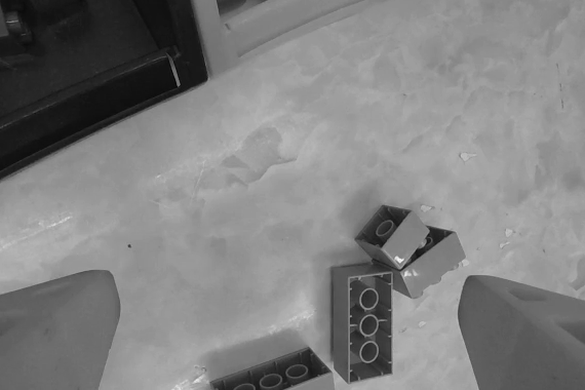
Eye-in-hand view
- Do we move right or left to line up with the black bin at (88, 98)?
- Left.
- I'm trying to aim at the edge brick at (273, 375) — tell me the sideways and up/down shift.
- Left 1 centimeter / down 15 centimeters.
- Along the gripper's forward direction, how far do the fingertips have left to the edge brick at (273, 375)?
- 8 centimeters.
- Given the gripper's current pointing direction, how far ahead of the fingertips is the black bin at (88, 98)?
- 10 centimeters.
